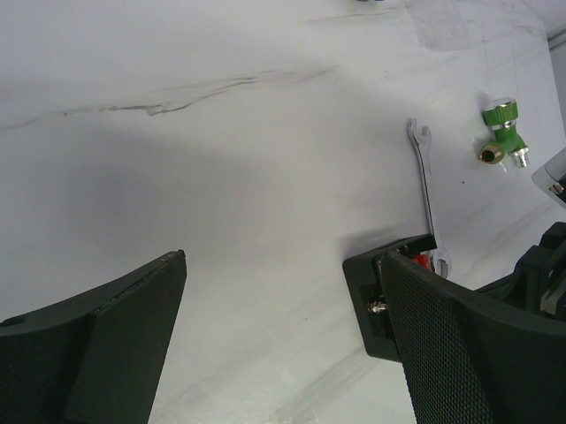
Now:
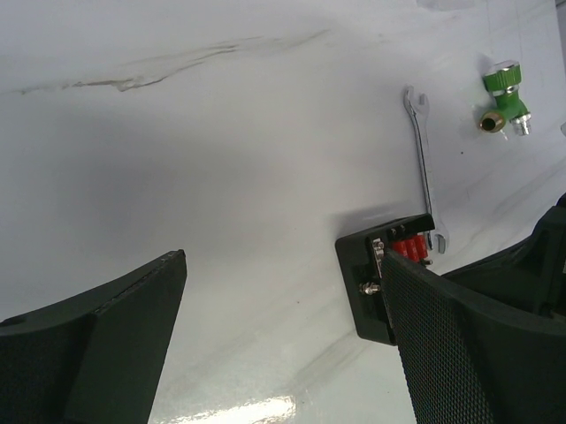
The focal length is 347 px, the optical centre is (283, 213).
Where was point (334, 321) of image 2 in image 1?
[340, 340]
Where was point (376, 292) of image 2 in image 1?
[383, 311]
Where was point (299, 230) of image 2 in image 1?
[308, 249]
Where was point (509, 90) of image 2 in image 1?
[507, 125]
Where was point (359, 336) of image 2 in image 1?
[367, 353]
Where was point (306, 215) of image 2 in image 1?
[315, 236]
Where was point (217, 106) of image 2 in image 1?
[236, 131]
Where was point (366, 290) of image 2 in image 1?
[374, 308]
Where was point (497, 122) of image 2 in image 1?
[496, 154]
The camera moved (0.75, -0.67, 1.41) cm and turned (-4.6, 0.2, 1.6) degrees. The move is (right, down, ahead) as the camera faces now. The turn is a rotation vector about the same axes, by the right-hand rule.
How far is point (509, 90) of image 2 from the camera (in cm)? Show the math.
Match in image 1: (507, 125)
Lens distortion: small
Without the rotation = (507, 125) rotated by (4.6, -0.2, -1.6) degrees = (508, 88)
Disparity in y = 88 − 90 = -2 px, too small to triangulate
Depth ≈ 43.2 cm
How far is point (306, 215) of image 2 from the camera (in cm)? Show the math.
Match in image 1: (315, 236)
Lens distortion: small
Without the rotation = (315, 236) rotated by (4.6, -0.2, -1.6) degrees = (314, 207)
Disparity in x = 314 − 306 = 8 px, too small to triangulate
Depth ≈ 26.7 cm
